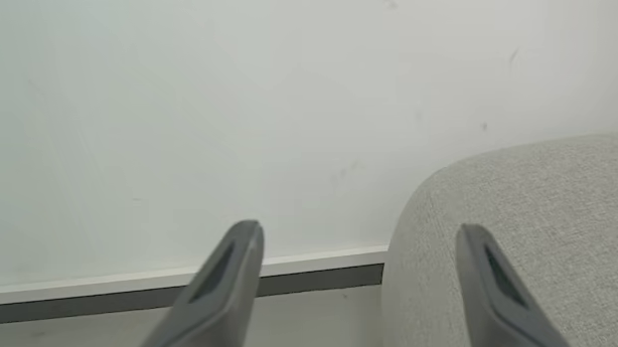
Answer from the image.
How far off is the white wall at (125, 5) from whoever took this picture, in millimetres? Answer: around 587 millimetres
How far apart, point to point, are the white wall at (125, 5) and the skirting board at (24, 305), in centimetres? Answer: around 50.2 centimetres
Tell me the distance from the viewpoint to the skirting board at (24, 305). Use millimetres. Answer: around 795 millimetres
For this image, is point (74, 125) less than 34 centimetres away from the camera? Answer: no
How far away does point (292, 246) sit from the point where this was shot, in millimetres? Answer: around 749 millimetres
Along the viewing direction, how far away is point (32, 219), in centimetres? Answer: around 72.3 centimetres
